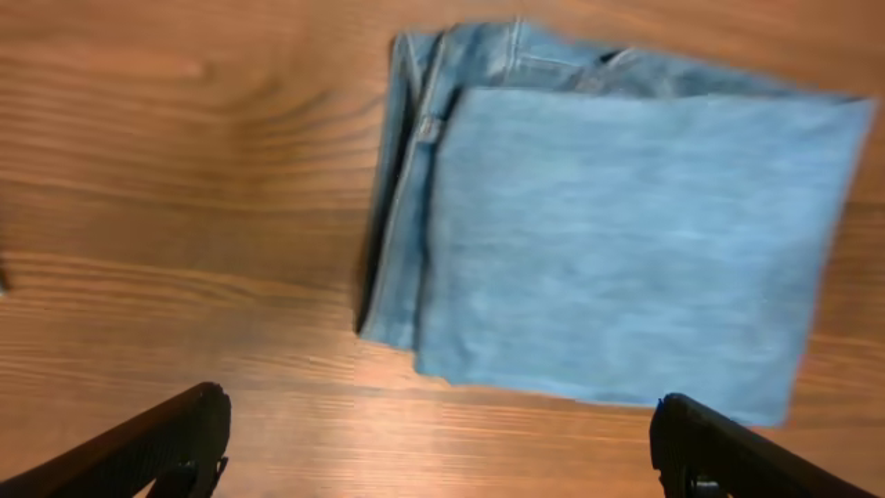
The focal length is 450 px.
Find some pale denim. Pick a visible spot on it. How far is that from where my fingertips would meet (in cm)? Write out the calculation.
Where the fingertips would meet: at (440, 408), depth: about 9.5 cm
Pale denim: at (613, 186), depth: about 28.4 cm
Ahead = object depth - fingertip depth = 28.4 - 9.5 = 18.9 cm
Right of the fingertips: about 10.8 cm
Down from the fingertips: about -7.4 cm
Total distance = sqrt(ahead^2 + right^2 + down^2) = sqrt(18.9^2 + 10.8^2 + (-7.4)^2) = 23.0 cm
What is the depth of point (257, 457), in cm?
31.0
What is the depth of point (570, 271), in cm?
27.7
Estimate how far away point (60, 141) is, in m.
0.246
